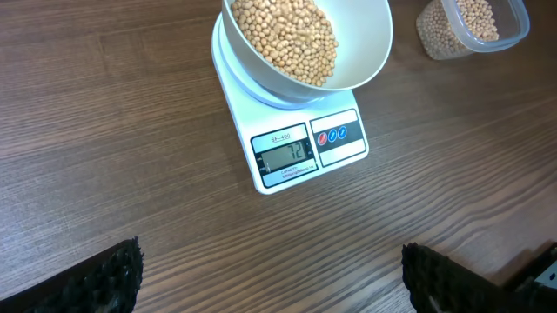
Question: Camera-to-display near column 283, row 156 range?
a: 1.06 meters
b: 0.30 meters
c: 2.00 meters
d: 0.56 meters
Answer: b: 0.30 meters

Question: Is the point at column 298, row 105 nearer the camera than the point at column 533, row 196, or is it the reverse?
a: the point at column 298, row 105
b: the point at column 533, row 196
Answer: a: the point at column 298, row 105

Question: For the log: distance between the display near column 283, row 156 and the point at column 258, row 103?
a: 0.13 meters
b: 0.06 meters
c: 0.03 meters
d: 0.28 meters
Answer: b: 0.06 meters

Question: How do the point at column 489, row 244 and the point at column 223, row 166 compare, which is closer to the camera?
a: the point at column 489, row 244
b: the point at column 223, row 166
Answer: b: the point at column 223, row 166

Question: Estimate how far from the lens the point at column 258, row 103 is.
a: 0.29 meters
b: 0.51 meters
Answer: a: 0.29 meters

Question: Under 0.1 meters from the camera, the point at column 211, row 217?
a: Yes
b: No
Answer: b: No

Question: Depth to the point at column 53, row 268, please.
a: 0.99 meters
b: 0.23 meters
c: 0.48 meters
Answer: b: 0.23 meters

